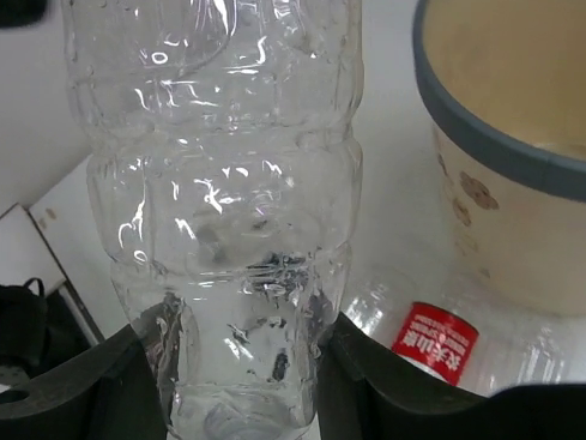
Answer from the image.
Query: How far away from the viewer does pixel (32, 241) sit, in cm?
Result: 66.3
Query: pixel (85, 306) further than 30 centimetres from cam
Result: yes
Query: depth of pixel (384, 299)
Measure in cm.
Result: 47.8
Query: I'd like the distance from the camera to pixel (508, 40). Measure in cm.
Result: 40.0
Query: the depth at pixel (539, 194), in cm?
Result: 26.2
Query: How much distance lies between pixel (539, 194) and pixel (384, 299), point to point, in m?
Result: 0.238
